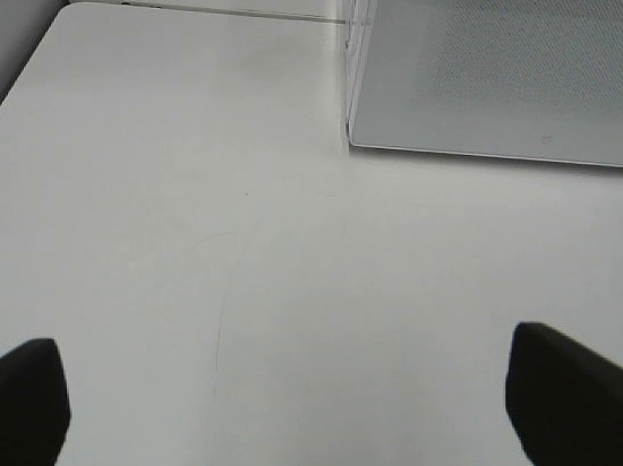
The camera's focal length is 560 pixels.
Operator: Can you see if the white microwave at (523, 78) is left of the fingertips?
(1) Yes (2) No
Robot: (2) No
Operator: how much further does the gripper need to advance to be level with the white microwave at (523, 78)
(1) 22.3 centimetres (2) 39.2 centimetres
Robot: (2) 39.2 centimetres
